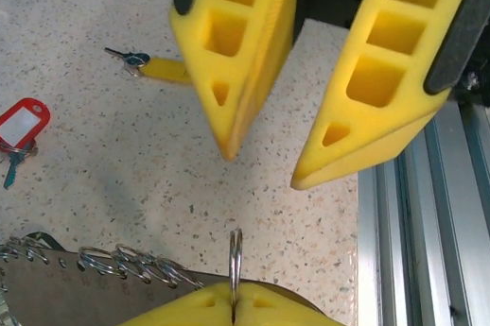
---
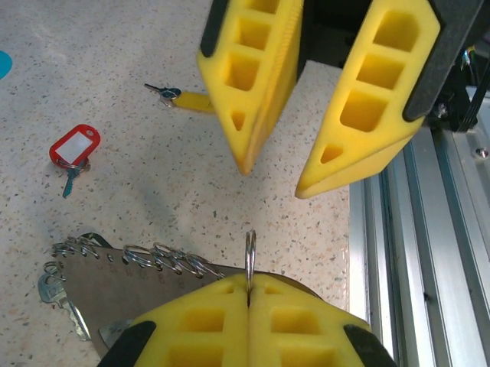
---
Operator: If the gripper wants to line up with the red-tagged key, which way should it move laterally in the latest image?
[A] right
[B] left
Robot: B
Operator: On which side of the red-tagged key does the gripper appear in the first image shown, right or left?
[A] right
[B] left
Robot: A
